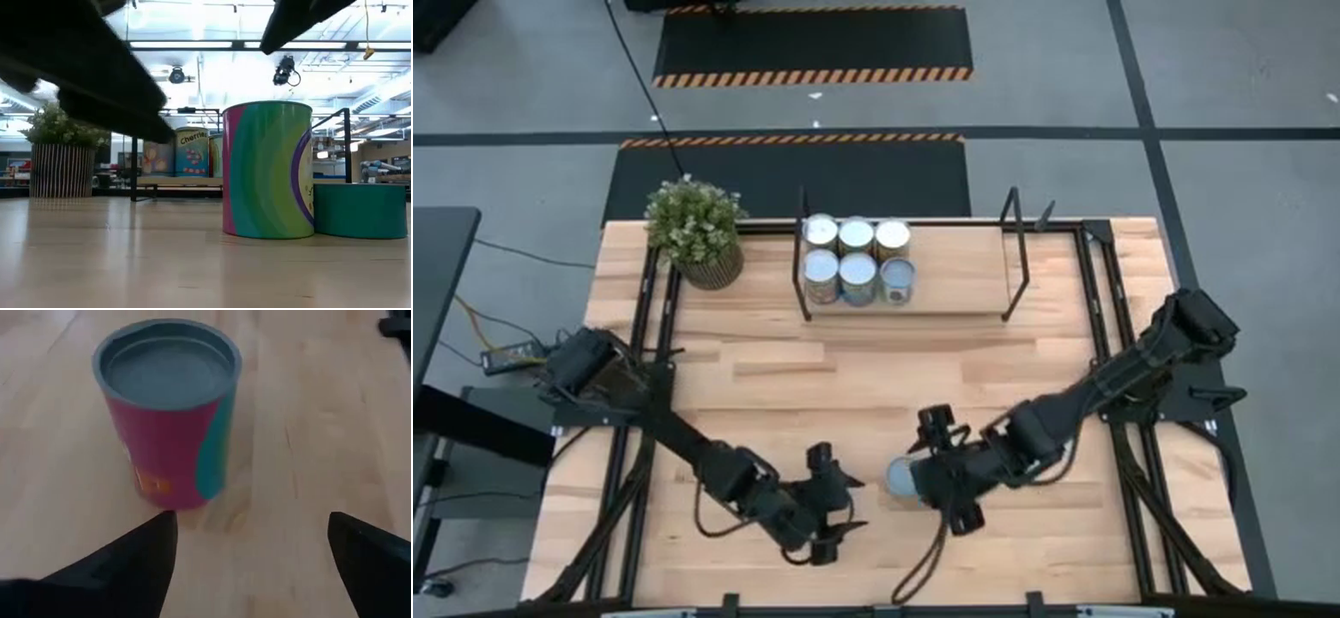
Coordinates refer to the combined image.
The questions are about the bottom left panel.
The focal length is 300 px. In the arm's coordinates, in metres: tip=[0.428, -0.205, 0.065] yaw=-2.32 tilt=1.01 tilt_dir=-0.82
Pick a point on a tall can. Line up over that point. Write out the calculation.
Tall can: pixel (165, 410)
Going straight down, the gripper lands at: (235, 586)
Offset right in the picture ≈ -0.038 m
Offset up in the picture ≈ 0.042 m
Picture right, in the arm's axes = (cos(yaw), sin(yaw)) = (cos(-2.32), sin(-2.32)) = (-0.681, -0.732)
Picture up, in the arm's axes = (-sin(yaw), cos(yaw)) = (0.732, -0.681)
Move = offset right × picture right + offset up × picture up = -0.038 × (-0.681, -0.732) + 0.042 × (0.732, -0.681) = (0.057, -0.001) m
Goal = tip + move = (0.428, -0.205) + (0.057, -0.001) = (0.485, -0.206) m
Distance to move = √(0.057² + (-0.001)²) = 0.057 m
Lined up before the move (within 0.02 m)? 0.057 ≥ 0.02, so no
